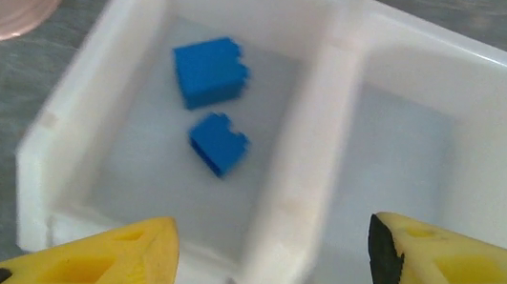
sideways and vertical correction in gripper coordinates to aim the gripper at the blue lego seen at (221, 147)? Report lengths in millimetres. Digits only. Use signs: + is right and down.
(-29, 48)
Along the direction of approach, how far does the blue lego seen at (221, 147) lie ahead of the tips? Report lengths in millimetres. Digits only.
110
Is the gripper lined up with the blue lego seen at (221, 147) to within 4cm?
no
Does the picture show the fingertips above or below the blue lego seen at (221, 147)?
below
